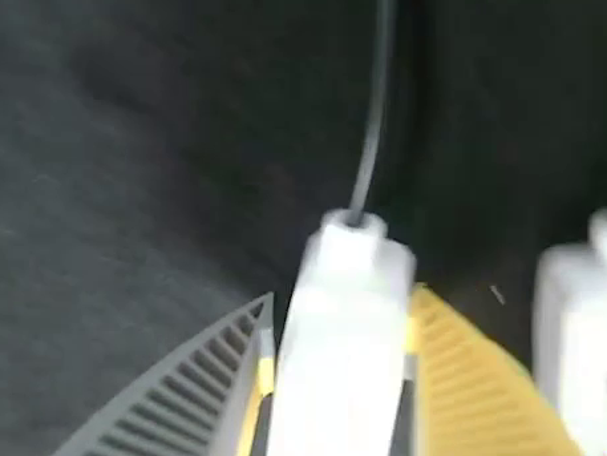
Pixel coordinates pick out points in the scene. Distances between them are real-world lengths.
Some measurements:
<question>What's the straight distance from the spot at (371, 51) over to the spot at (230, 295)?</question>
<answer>0.058 m</answer>
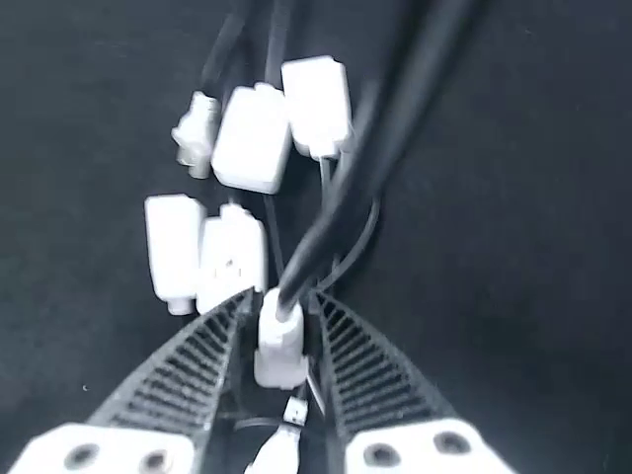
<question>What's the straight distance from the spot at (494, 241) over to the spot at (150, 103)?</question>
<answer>0.207 m</answer>
